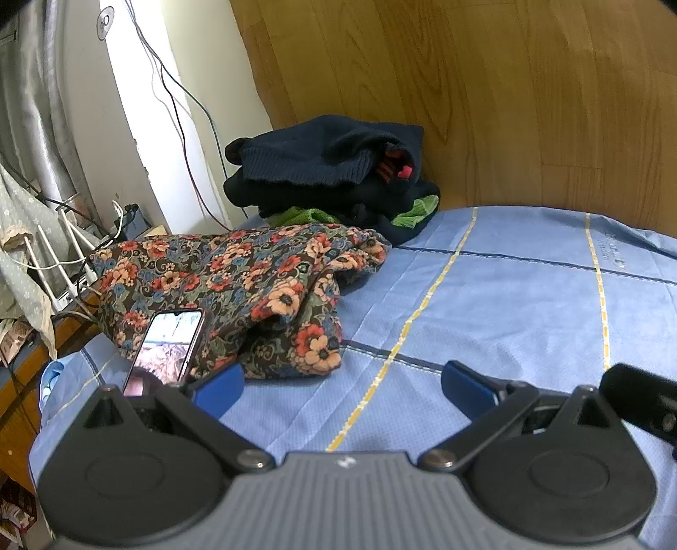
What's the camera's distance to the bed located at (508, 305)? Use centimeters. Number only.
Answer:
24.3
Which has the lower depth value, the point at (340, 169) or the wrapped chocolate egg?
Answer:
Can't see any wrapped chocolate egg.
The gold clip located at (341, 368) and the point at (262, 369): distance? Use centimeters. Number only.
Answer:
Not found.
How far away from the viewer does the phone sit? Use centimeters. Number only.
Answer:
24.4
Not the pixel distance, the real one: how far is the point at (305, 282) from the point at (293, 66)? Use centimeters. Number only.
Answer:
37.9
